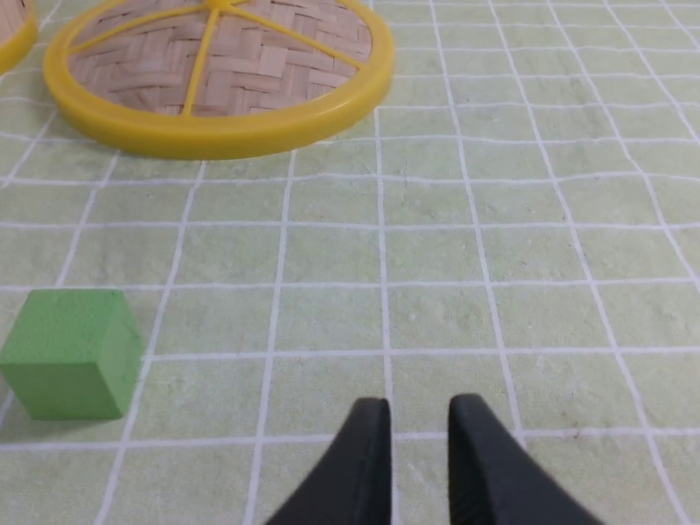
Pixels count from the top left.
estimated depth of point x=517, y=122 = 39.7 cm.
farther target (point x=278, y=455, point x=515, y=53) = Point x=515, y=53.
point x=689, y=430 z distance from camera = 24.0 cm.
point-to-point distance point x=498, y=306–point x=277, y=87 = 19.1 cm.
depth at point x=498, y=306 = 28.8 cm.
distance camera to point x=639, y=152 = 37.2 cm.
